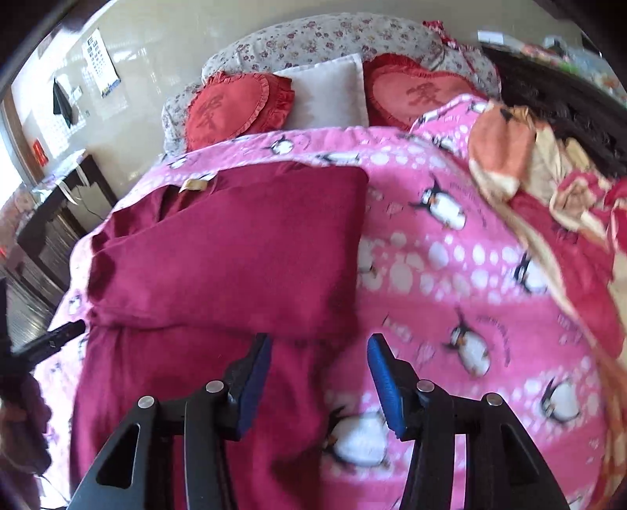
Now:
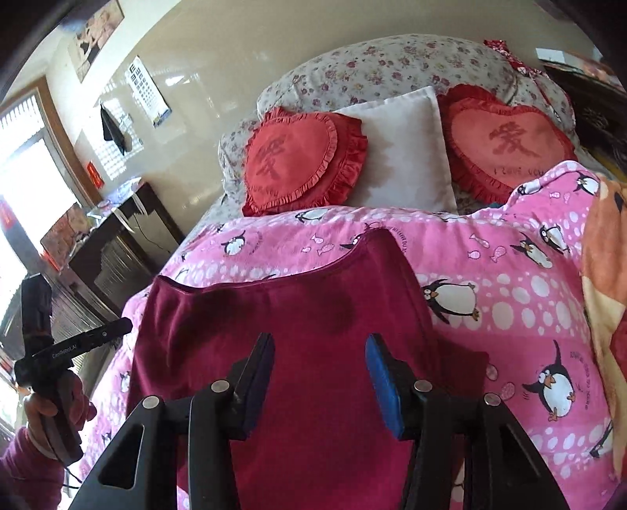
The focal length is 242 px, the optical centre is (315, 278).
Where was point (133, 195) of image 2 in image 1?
[77, 167]
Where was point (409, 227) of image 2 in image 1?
[315, 133]
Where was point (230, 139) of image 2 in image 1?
[174, 101]
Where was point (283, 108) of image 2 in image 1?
[225, 73]
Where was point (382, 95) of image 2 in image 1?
[314, 61]
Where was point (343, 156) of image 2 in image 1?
[272, 106]
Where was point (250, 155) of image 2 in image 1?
[192, 112]
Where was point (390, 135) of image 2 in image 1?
[316, 91]
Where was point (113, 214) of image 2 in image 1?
[57, 187]
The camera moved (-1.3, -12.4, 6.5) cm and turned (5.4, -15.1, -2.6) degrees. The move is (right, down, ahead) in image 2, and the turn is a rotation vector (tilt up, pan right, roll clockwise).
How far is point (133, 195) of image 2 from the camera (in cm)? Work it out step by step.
Same point in image 1: (77, 167)
Lens distortion: too large to triangulate
Depth by eye ~ 121.0 cm
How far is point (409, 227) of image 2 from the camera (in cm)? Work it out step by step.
Same point in image 1: (315, 133)
Lens distortion: too large to triangulate
Depth by eye ~ 25.3 cm
